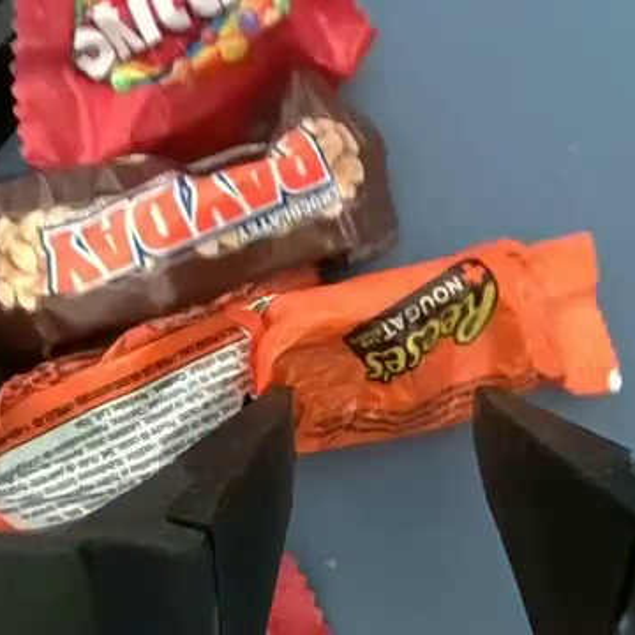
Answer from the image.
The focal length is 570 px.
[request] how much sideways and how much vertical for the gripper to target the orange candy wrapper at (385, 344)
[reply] Left 0 millimeters / up 15 millimeters
